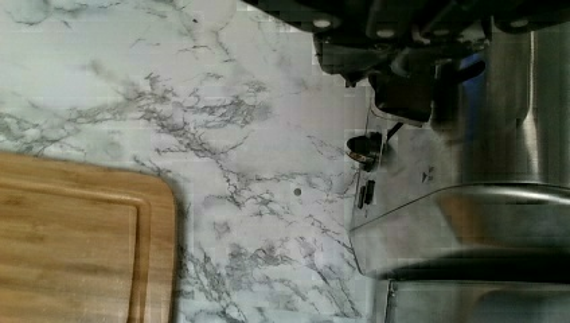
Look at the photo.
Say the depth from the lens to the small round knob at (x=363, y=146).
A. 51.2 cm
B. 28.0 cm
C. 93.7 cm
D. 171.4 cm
B
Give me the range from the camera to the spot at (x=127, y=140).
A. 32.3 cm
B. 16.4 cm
A
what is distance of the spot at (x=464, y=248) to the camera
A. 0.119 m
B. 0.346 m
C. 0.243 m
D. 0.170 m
D
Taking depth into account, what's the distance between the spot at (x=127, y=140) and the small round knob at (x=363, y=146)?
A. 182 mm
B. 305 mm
A
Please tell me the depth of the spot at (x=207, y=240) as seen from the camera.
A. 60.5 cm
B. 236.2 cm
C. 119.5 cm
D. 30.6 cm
D
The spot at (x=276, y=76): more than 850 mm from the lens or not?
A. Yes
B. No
B
